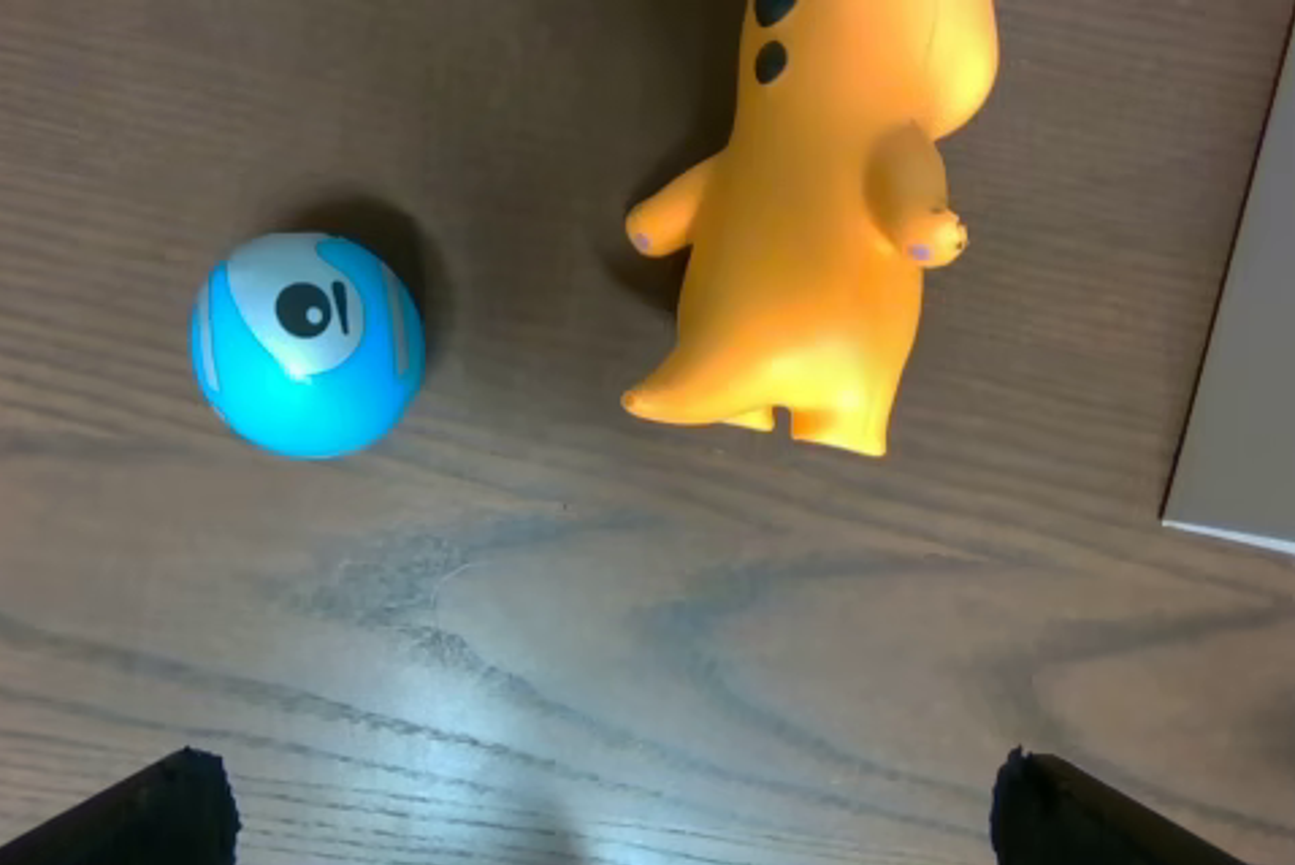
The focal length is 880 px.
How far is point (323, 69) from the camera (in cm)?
25.8
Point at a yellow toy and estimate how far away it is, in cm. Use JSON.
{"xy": [811, 215], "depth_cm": 20.9}
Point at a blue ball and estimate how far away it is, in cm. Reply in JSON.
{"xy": [307, 326], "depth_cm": 20.7}
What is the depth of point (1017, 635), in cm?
28.4
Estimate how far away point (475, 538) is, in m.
0.272
